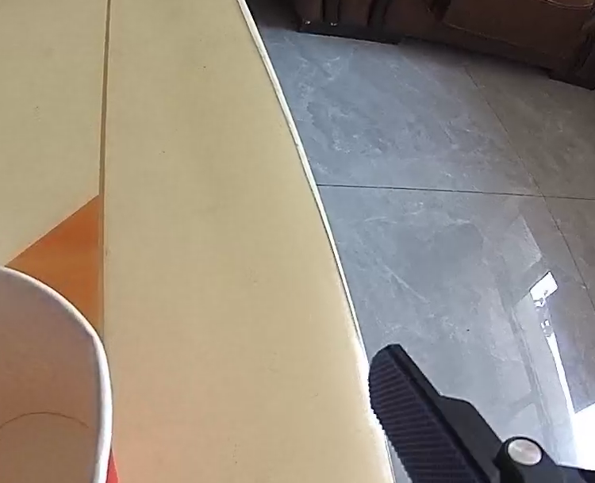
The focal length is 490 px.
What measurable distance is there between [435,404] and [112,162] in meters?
0.212

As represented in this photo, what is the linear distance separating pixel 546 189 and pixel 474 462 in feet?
4.199

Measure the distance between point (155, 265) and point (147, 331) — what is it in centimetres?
3.4

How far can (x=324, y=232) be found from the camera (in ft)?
0.839

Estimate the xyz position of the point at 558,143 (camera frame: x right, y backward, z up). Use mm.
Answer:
(829, -1337, 278)

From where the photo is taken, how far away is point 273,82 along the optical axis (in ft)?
1.054

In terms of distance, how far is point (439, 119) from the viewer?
119.9 cm

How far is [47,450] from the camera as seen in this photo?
6.05 inches

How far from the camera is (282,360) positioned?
207 millimetres

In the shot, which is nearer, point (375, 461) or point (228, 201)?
point (375, 461)

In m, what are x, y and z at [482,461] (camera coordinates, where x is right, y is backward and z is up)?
(0.034, -0.075, -0.038)

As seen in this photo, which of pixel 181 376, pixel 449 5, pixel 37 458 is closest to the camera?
pixel 37 458

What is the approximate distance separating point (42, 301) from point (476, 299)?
0.889 m

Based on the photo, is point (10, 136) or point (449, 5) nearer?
point (10, 136)

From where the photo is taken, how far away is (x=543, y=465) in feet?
0.232

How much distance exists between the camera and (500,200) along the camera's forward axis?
1.080m

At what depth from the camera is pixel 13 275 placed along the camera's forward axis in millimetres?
104

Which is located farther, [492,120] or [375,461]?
[492,120]

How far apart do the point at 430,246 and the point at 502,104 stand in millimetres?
700

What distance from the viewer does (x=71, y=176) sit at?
0.232 m

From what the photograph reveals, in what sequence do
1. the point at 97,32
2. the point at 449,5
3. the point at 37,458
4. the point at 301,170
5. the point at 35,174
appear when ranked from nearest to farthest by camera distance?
the point at 37,458
the point at 35,174
the point at 301,170
the point at 97,32
the point at 449,5

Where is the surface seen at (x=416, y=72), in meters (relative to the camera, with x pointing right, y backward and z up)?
(0.360, -1.313, 0.467)
